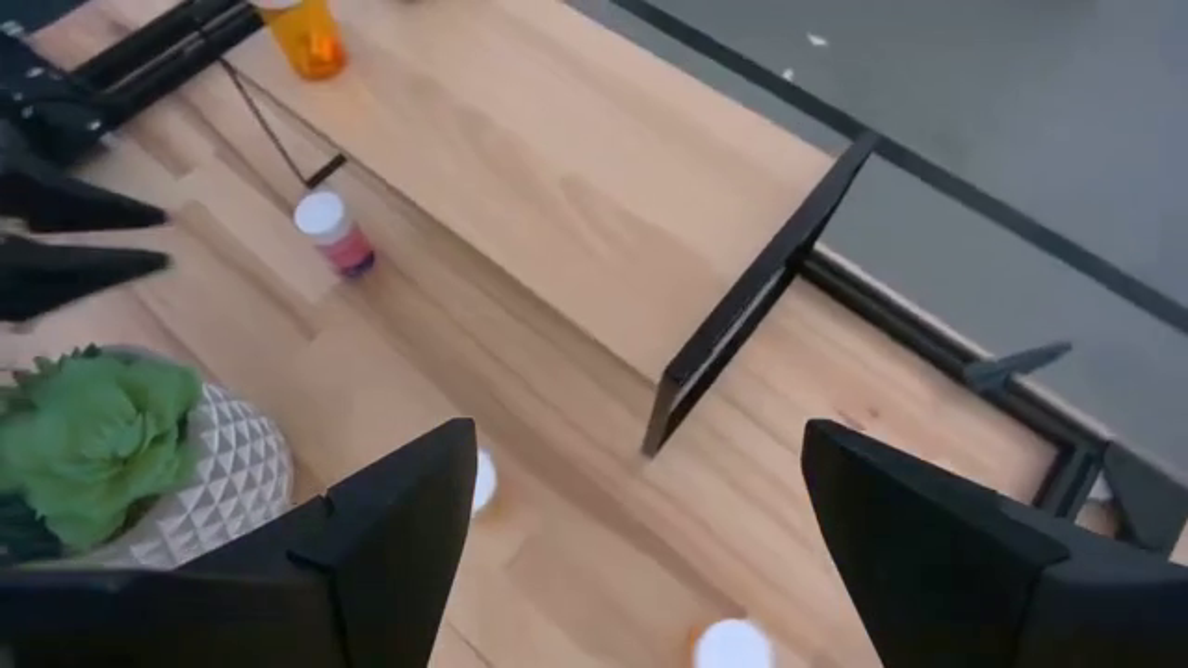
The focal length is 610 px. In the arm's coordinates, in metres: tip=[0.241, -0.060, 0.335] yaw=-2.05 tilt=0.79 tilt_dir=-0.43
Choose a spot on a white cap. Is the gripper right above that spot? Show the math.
White cap: pixel (728, 637)
Spot straight below the gripper: (628, 571)
Error right in the image ≈ 0.057 m
Error up in the image ≈ -0.040 m
Image right, in the arm's axes = (cos(yaw), sin(yaw)) = (cos(-2.05), sin(-2.05)) = (-0.461, -0.887)
Image up, in the arm's axes = (-sin(yaw), cos(yaw)) = (0.887, -0.461)
Move = error right · image right + error up · image up = 0.057 · (-0.461, -0.887) + (-0.040) · (0.887, -0.461) = (-0.062, -0.032) m
Goal = tip + move = (0.241, -0.060) + (-0.062, -0.032) = (0.179, -0.092) m
Length of the move = √((-0.062)² + (-0.032)²) = 0.070 m
Lined up (within 0.02 m)? 0.070 ≥ 0.02, so no
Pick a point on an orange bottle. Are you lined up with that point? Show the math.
Orange bottle: pixel (316, 30)
Spot straight below the gripper: (628, 571)
Error right in the image ≈ -0.198 m
Error up in the image ≈ 0.320 m
Image right, in the arm's axes = (cos(yaw), sin(yaw)) = (cos(-2.05), sin(-2.05)) = (-0.461, -0.887)
Image up, in the arm's axes = (-sin(yaw), cos(yaw)) = (0.887, -0.461)
Move = error right · image right + error up · image up = -0.198 · (-0.461, -0.887) + 0.320 · (0.887, -0.461) = (0.375, 0.028) m
Goal = tip + move = (0.241, -0.060) + (0.375, 0.028) = (0.616, -0.032) m
Length of the move = √(0.375² + 0.028²) = 0.376 m
Lined up (within 0.02 m)? 0.376 ≥ 0.02, so no
